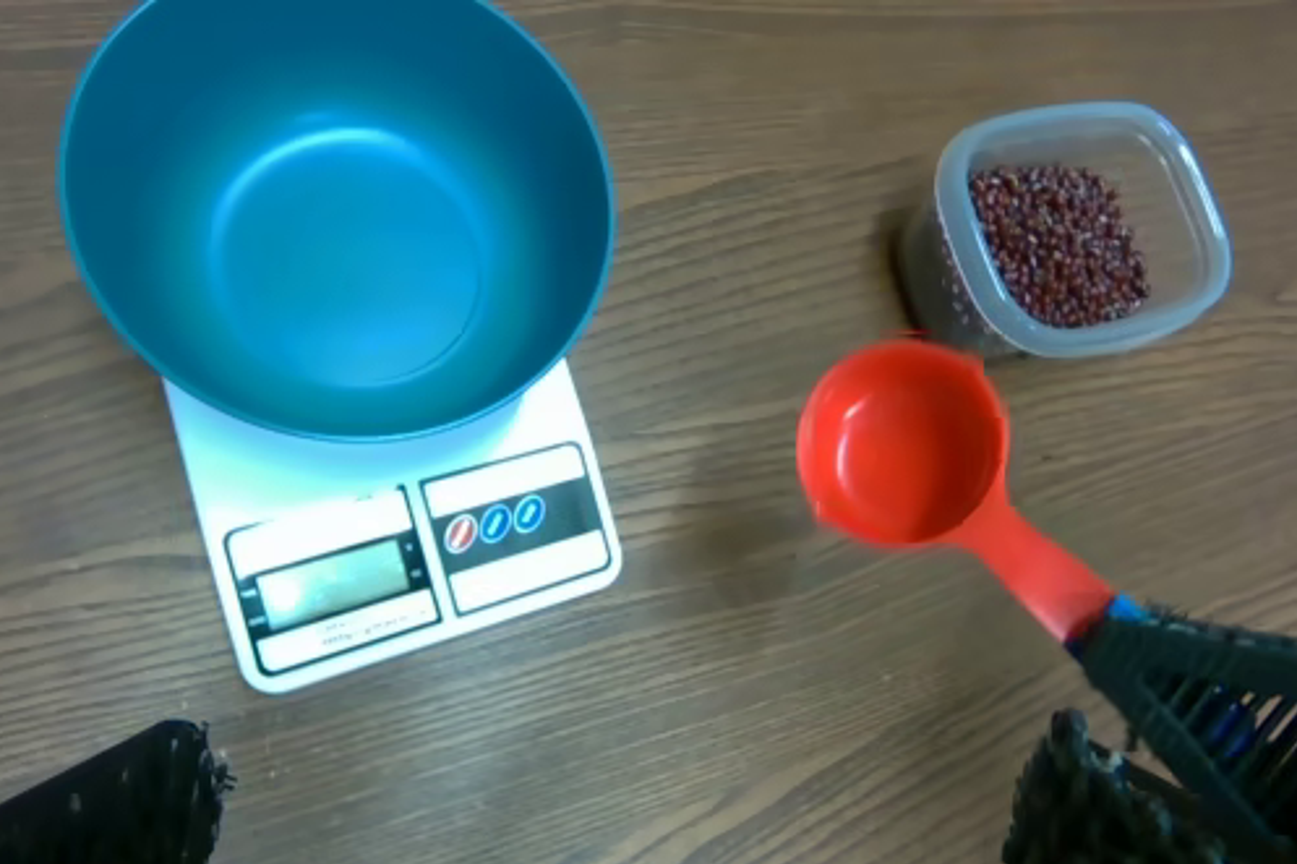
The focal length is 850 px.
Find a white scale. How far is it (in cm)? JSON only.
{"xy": [387, 546], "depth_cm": 32.7}
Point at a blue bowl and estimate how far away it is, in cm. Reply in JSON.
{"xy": [335, 178], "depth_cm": 33.0}
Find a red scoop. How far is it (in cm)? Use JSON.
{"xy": [904, 434], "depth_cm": 27.9}
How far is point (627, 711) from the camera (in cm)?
36.1
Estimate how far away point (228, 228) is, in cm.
31.5
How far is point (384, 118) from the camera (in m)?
0.333
